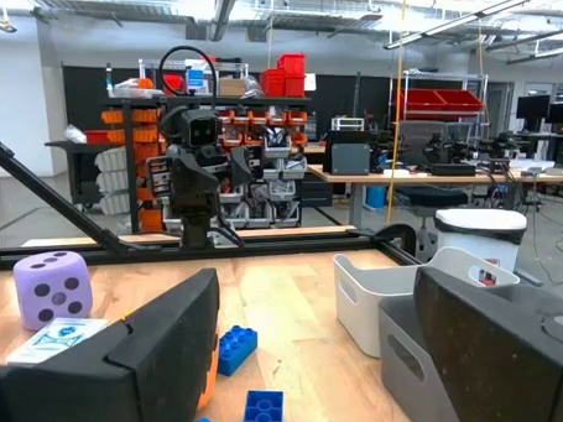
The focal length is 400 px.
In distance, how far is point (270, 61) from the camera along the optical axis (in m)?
5.13

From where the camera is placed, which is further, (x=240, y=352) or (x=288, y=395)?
(x=240, y=352)

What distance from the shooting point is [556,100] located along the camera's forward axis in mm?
5373

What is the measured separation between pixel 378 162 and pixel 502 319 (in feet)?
8.43

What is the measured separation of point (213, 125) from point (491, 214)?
6.493 feet

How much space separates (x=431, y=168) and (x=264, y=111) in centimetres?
112.8

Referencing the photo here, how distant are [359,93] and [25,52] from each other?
163.26 inches

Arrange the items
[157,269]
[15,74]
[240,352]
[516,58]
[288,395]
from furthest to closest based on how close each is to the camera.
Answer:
[516,58], [15,74], [157,269], [240,352], [288,395]

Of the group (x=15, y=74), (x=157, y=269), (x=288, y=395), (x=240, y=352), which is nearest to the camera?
(x=288, y=395)

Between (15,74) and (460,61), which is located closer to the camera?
(15,74)

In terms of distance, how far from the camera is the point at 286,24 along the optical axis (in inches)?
197.40

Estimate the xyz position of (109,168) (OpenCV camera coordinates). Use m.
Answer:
(-1.006, -0.246, 2.331)

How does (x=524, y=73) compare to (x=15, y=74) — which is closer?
(x=15, y=74)

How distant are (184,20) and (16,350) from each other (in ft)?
17.54

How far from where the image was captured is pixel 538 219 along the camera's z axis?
4.36m

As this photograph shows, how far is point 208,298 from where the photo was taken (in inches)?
3.65

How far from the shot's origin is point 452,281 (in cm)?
9.4

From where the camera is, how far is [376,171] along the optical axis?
251.3 cm

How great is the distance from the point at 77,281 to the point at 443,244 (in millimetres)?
1966

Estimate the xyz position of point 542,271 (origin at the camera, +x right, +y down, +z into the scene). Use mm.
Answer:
(1918, 446, 2952)

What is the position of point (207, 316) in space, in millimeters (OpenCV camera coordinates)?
(-17, 24, 92)

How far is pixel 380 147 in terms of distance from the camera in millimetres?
2605

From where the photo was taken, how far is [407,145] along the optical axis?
2863mm
